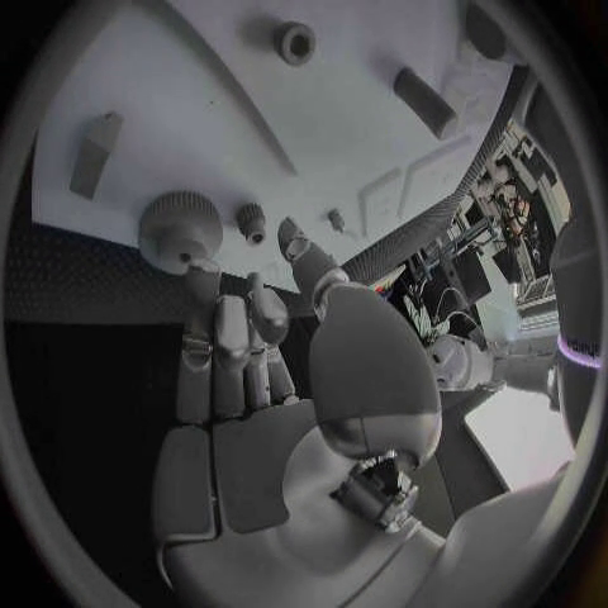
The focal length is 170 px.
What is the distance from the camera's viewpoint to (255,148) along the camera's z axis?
83mm

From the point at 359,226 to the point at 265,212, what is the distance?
0.474ft

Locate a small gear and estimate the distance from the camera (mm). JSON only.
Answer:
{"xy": [251, 222], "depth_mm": 115}

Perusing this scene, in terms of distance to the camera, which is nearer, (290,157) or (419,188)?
(290,157)

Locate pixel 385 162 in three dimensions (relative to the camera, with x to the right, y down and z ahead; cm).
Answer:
(8.1, -10.6, 12.7)

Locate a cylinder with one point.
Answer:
(426, 103)

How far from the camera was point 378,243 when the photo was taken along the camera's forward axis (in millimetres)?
331

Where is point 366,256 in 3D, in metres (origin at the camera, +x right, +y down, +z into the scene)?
(0.154, -0.086, 0.368)

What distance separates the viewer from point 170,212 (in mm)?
77

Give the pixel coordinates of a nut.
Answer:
(295, 42)

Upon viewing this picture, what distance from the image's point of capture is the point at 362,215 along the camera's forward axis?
0.197 metres

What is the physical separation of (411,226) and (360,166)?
275 mm

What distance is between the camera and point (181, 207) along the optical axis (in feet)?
0.262

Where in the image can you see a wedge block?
(96,153)

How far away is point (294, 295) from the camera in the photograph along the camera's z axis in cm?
38.1

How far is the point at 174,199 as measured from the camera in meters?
0.077

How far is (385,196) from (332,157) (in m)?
0.100

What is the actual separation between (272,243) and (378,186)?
0.122 metres

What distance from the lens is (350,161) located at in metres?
0.115

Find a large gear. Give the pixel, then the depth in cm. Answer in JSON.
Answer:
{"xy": [181, 227], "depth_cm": 8.5}

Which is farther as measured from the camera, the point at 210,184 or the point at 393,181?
the point at 393,181

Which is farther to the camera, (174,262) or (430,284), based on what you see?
(430,284)
